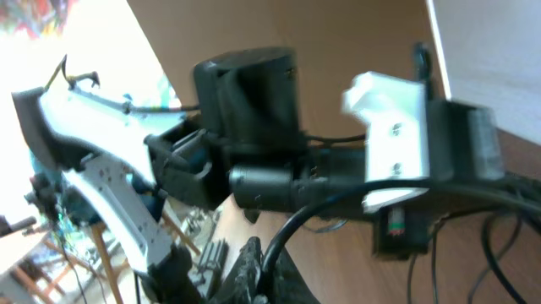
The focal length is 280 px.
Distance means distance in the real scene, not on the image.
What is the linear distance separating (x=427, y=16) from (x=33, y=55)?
3061 millimetres

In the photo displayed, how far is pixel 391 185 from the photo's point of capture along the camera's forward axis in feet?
0.388

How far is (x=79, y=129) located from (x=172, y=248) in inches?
9.83

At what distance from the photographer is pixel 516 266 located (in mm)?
384

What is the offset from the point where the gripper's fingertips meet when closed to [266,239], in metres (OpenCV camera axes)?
(-0.003, 0.175, 0.562)

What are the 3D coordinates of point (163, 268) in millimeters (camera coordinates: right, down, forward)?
(-169, 188, 442)

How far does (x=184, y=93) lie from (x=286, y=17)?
396 mm

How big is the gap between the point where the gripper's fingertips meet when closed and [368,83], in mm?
84

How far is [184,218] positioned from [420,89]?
2.760 meters

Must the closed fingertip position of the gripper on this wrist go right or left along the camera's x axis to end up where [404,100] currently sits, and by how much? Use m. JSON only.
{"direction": "right", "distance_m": 0.060}

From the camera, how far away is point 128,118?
28.4 cm

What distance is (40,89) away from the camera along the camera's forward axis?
1.056 feet

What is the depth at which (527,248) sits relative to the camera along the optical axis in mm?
400

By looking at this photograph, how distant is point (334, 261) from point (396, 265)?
0.111 m

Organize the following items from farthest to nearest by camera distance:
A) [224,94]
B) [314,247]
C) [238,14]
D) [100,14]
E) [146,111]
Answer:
[100,14], [238,14], [314,247], [146,111], [224,94]

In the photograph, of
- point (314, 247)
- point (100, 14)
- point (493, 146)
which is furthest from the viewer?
point (100, 14)

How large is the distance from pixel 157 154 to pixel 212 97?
0.287 ft

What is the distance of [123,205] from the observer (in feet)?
1.347

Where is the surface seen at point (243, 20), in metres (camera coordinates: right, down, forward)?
(-0.072, -0.390, 0.812)

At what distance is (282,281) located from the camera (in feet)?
0.211

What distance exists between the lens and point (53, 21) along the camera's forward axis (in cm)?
231.8

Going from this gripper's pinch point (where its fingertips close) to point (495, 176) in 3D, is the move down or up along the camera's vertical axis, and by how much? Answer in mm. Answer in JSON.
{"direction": "up", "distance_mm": 26}

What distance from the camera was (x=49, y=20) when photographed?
7.595 ft

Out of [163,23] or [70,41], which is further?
[70,41]

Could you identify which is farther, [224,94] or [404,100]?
[224,94]

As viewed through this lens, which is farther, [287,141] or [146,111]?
[146,111]

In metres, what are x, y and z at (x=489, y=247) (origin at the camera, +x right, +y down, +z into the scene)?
(0.344, 0.149, 0.422)
